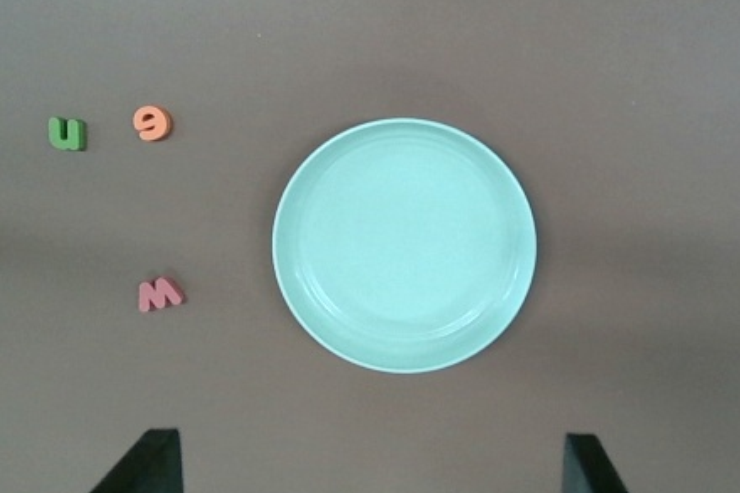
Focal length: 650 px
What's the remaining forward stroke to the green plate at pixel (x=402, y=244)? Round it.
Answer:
35 cm
